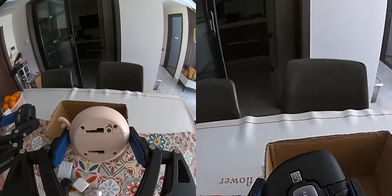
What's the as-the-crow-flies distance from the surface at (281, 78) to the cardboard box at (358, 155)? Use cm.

149.9 cm

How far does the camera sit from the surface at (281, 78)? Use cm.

178.5 cm

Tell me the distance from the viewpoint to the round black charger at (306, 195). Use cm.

8.4 cm

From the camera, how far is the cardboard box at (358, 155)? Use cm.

34.2 cm

